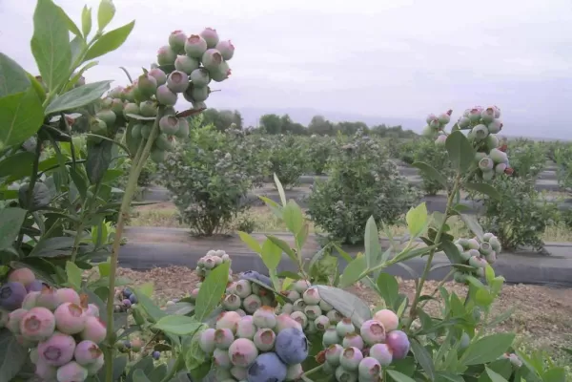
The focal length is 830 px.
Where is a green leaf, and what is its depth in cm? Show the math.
Location: (78, 96)
Edge pixels: (46, 111), (112, 81)
Span in pixels = sqrt((112 - 46)**2 + (111 - 81)**2) = 72 px
True span ~ 3.5 cm
Depth = focal length * true span / span in pixels = 830 * 3.5 / 72 = 40.3 cm
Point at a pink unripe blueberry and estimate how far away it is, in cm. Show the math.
Location: (57, 350)
Edge pixels: (39, 356), (74, 342)
Span in pixels = sqrt((74 - 39)**2 + (356 - 342)**2) = 38 px
True span ~ 1.7 cm
Depth = focal length * true span / span in pixels = 830 * 1.7 / 38 = 37.1 cm
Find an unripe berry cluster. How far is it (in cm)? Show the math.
Location: (477, 255)
Edge pixels: (455, 280), (495, 236)
Span in pixels = sqrt((495 - 455)**2 + (280 - 236)**2) = 59 px
True span ~ 4.3 cm
Depth = focal length * true span / span in pixels = 830 * 4.3 / 59 = 60.5 cm
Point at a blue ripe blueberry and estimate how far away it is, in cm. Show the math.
Location: (292, 346)
Edge pixels: (287, 328), (296, 363)
Span in pixels = sqrt((296 - 287)**2 + (363 - 328)**2) = 36 px
True span ~ 1.6 cm
Depth = focal length * true span / span in pixels = 830 * 1.6 / 36 = 36.9 cm
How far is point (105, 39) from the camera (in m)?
0.43
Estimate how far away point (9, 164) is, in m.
0.43
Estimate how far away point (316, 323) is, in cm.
43.5
